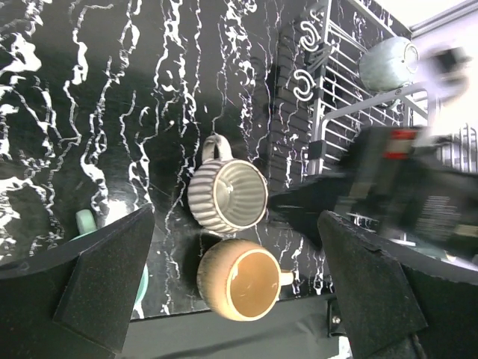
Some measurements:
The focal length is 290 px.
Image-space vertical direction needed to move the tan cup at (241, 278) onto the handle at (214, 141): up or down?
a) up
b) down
a
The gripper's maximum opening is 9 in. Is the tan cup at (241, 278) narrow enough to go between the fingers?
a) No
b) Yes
b
